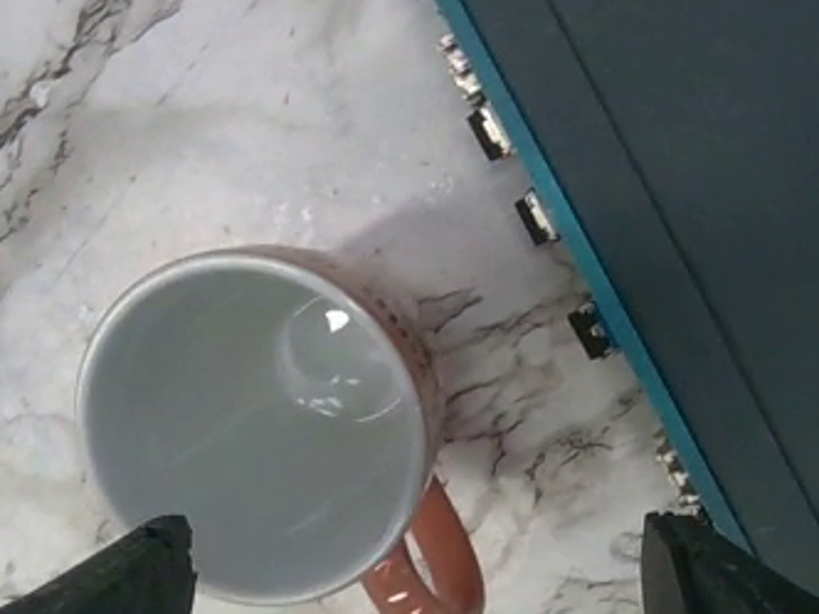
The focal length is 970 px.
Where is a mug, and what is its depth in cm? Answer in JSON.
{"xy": [262, 400], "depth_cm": 25.3}
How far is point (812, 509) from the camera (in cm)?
21.7
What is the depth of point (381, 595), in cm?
20.4
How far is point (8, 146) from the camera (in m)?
0.266
